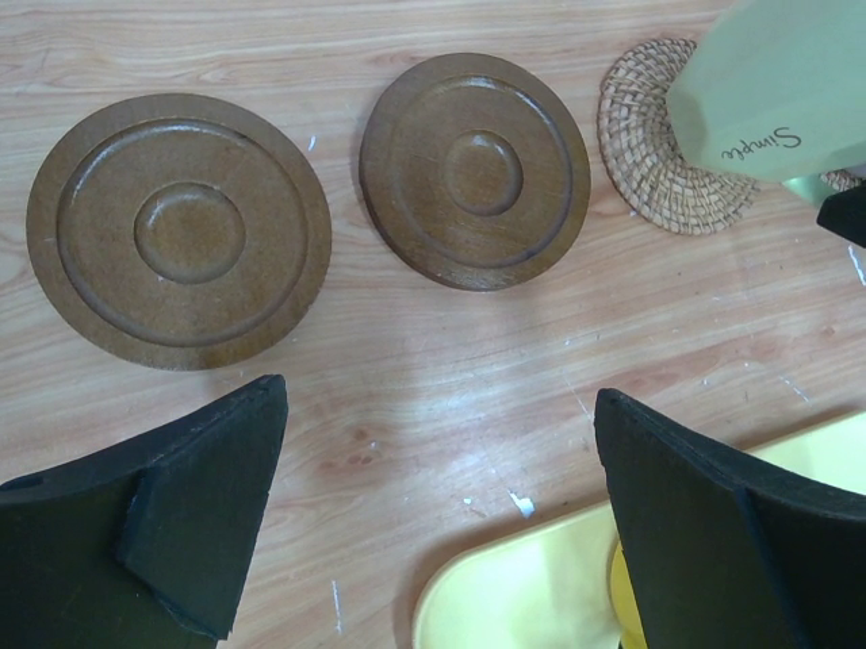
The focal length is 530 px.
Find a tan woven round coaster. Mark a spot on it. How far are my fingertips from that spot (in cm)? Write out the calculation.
Where the fingertips would meet: pixel (438, 395), depth ≈ 14.9 cm
Tan woven round coaster: pixel (684, 199), depth ≈ 27.6 cm
Ahead = object depth − fingertip depth = 27.6 − 14.9 = 12.7 cm
Right of the fingertips ≈ 12.8 cm
Down from the fingertips ≈ -8.7 cm
Distance = √(ahead² + right² + down²) = √(12.7² + 12.8² + (-8.7)²) = 20.0 cm
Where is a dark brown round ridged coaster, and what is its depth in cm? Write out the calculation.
Position in the image: (179, 219)
Edge pixels: (179, 95), (179, 368)
Size in pixels = 368 − 95 = 273 px
True size ≈ 10.8 cm
Distance from the camera = focal length × true size ÷ size in pixels = 530 × 10.8 ÷ 273 = 21.0 cm
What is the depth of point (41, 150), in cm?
20.1
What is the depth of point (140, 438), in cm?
9.7
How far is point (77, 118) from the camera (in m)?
0.205
